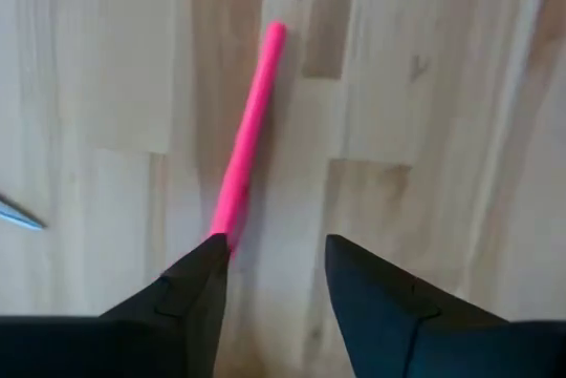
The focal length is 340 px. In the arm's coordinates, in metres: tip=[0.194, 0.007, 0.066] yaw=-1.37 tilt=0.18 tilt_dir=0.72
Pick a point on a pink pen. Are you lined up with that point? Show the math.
Pink pen: at (230, 210)
Spot straight below the gripper: (284, 198)
Error right in the picture: about -0.030 m
Error up in the picture: about -0.005 m
Picture right, in the arm's axes = (cos(yaw), sin(yaw)) = (cos(-1.37), sin(-1.37)) = (0.199, -0.980)
Picture up, in the arm's axes = (-sin(yaw), cos(yaw)) = (0.980, 0.199)
Move = error right * picture right + error up * picture up = -0.030 * (0.199, -0.980) + (-0.005) * (0.980, 0.199) = (-0.011, 0.028) m
Goal = tip + move = (0.194, 0.007) + (-0.011, 0.028) = (0.183, 0.035) m
Distance to move = sqrt((-0.011)^2 + 0.028^2) = 0.030 m
Lined up (within 0.02 m)? 0.030 >= 0.02, so no
